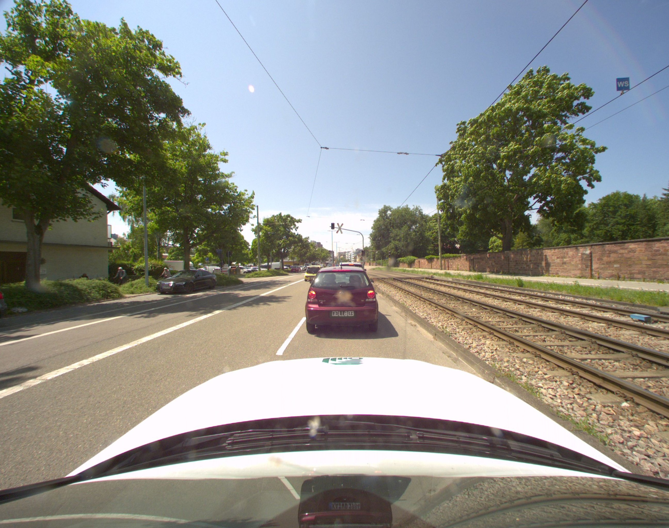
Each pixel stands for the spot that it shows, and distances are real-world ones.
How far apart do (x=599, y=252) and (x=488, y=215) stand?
7.93 meters

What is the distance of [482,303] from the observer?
8554 mm

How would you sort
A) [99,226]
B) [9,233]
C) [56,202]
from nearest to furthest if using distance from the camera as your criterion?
[56,202] → [9,233] → [99,226]

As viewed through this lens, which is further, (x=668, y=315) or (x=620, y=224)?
(x=620, y=224)

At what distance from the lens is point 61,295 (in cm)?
1072

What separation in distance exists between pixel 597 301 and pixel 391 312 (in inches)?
276

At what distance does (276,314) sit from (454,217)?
2455 centimetres

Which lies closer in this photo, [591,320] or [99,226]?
[591,320]

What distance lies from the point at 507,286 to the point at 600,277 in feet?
19.7

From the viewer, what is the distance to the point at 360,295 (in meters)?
5.34

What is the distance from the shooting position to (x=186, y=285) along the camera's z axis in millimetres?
15626

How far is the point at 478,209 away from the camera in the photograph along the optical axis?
2358 centimetres

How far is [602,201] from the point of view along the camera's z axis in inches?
2308

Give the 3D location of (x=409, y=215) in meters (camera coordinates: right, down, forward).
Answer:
(19.35, -12.75, 68.79)

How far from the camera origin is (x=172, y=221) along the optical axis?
18.9 meters

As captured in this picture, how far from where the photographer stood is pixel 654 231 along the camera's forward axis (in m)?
52.8

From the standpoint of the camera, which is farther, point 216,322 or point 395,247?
point 395,247

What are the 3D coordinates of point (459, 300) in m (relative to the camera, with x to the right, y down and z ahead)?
(4.88, 1.51, 10.19)

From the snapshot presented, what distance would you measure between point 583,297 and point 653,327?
15.1 ft

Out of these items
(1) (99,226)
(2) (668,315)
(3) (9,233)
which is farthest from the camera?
(1) (99,226)

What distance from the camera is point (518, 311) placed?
774cm

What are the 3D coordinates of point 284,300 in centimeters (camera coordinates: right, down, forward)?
(-228, 159, 1044)

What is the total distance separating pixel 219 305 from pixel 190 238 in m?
14.4
